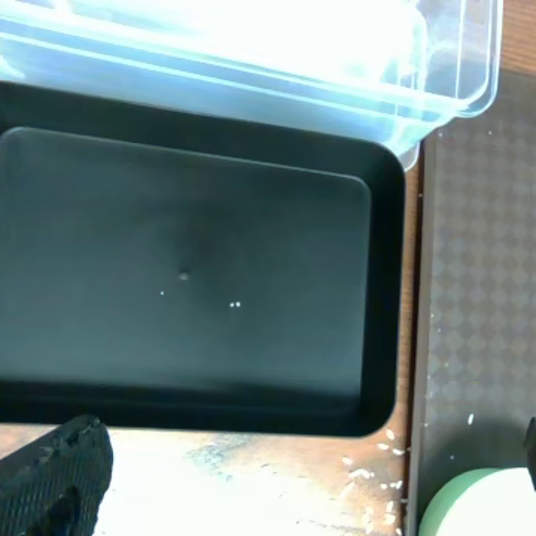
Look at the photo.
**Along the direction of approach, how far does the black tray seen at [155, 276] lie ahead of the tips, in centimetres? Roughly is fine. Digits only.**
20

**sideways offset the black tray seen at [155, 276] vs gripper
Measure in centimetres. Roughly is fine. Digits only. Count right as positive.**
-10

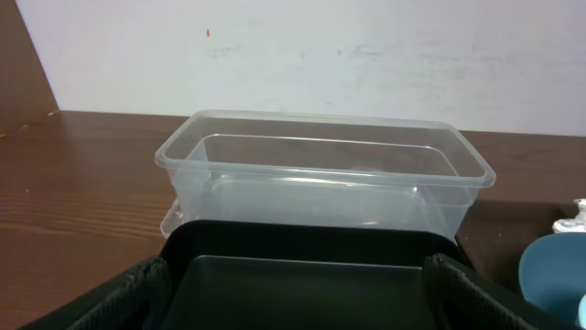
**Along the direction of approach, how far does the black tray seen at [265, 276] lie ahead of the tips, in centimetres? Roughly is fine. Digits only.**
14

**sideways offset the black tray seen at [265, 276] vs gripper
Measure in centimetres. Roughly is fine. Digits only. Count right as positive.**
-3

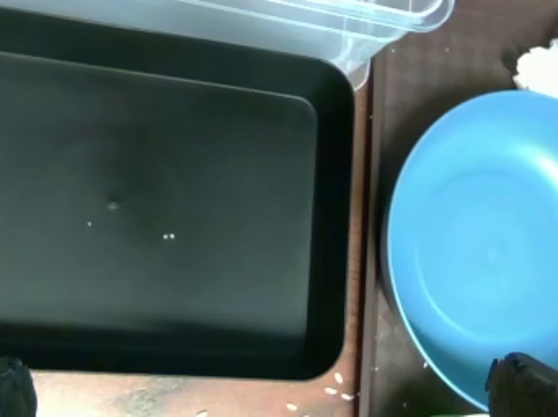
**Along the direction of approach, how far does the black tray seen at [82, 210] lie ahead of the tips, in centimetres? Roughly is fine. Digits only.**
20

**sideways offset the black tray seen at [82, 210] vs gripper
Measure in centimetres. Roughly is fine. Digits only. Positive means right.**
-10

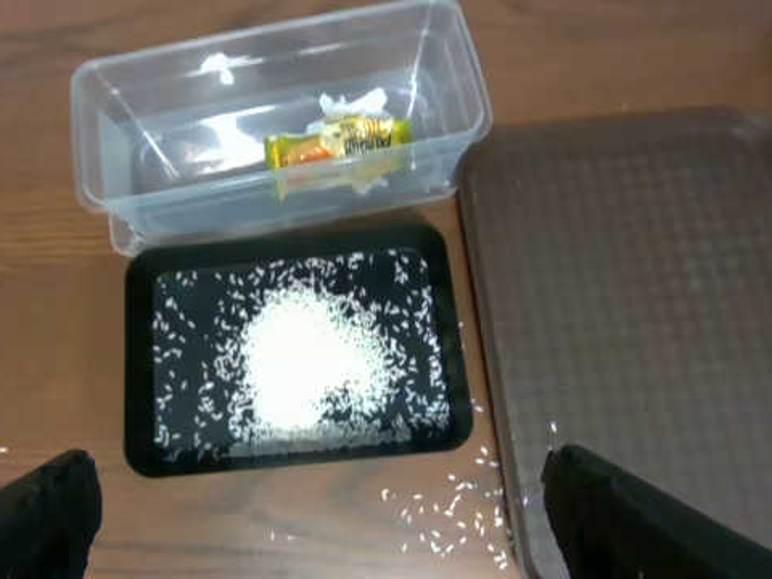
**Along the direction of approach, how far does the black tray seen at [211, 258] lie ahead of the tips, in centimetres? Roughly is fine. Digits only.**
36

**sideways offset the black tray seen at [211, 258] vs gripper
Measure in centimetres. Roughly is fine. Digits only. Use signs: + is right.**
-9

